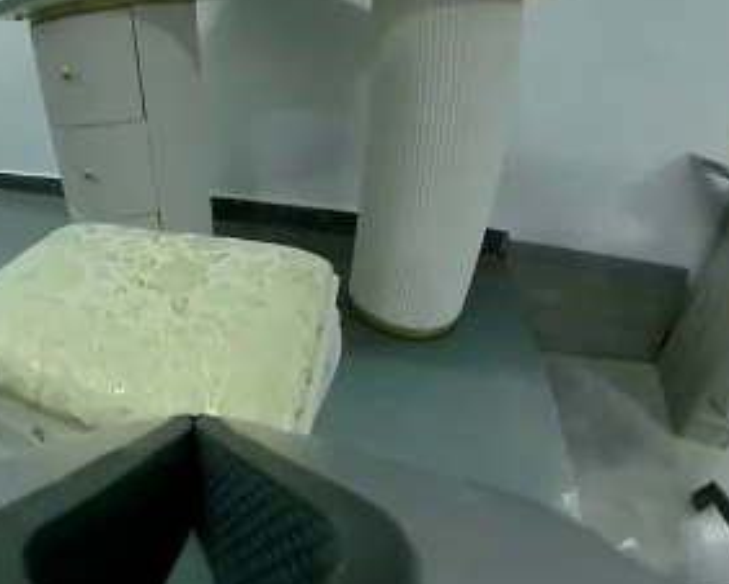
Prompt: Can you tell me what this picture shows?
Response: A gripper is held above a floor near a pale cushioned seat, with a white piece of furniture that has drawers and a ribbed column standing against a light wall.

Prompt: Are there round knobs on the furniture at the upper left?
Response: Yes, there are.

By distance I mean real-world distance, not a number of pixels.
Prompt: Find the distance between the spot at pixel [60, 306] and the spot at pixel [264, 290].
Response: 6.9 inches.

Prompt: distance from the spot at pixel [40, 373] to the stool at [138, 321]?
Response: 3.3 inches.

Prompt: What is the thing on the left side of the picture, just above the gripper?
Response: It is a pale, padded seat with a shiny, patterned top.

Prompt: What distance is there between the spot at pixel [246, 140] and the spot at pixel [218, 339]?
Response: 39.9 inches.

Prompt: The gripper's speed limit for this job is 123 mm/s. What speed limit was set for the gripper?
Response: The gripper's speed limit is 123 mm/s.

